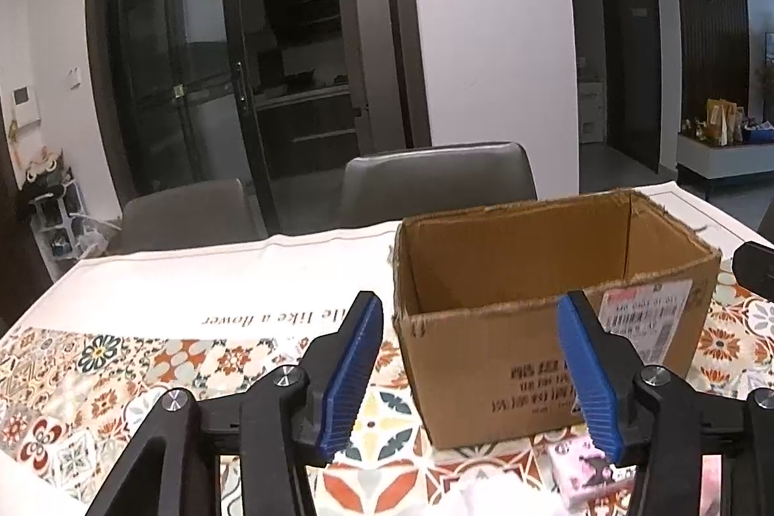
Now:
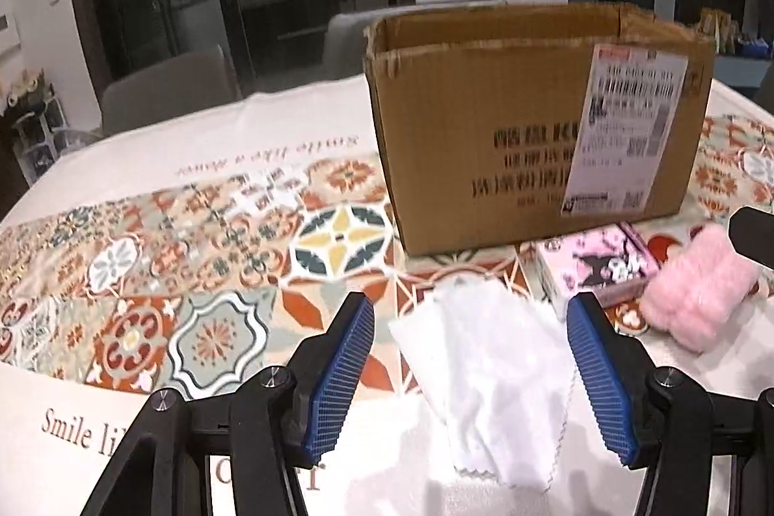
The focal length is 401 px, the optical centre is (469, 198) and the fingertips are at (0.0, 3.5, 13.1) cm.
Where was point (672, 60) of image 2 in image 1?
[677, 286]
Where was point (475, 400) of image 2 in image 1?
out of view
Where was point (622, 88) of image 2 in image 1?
[628, 319]
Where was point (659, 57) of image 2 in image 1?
[665, 287]
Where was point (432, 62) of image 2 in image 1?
[454, 324]
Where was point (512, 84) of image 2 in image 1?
[527, 334]
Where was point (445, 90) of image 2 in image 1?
[466, 342]
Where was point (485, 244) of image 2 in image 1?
[503, 438]
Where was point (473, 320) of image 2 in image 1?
[493, 509]
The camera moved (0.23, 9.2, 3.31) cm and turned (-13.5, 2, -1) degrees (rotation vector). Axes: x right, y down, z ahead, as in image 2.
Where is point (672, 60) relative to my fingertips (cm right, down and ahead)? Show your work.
Same point in image 1: (677, 286)
Lens distortion: too large to triangulate
Depth by eye ≈ 22.3 cm
Right of the camera ≈ 13.0 cm
Down from the camera ≈ -8.9 cm
Offset = (right, down, depth) - fingertips = (13.0, -8.9, 22.3) - (0.0, 3.5, 13.1) = (13.0, -12.4, 9.2) cm
Would the fingertips close on that exact spot? no
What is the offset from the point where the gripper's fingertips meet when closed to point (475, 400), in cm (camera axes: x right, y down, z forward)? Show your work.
Same point in image 1: out of view, so can't triangulate
Depth by eye ≈ 19.7 cm
Right of the camera ≈ 0.3 cm
Down from the camera ≈ 10.9 cm
Offset = (right, down, depth) - fingertips = (0.3, 10.9, 19.7) - (0.0, 3.5, 13.1) = (0.3, 7.4, 6.6) cm
Would the fingertips close on that exact spot? no
